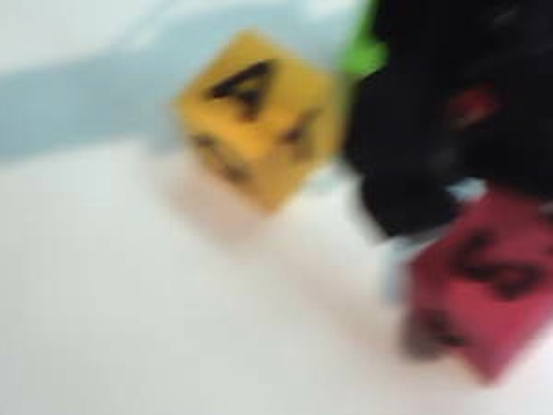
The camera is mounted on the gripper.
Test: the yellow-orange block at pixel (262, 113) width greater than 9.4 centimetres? No.
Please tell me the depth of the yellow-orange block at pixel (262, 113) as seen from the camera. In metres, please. 0.350
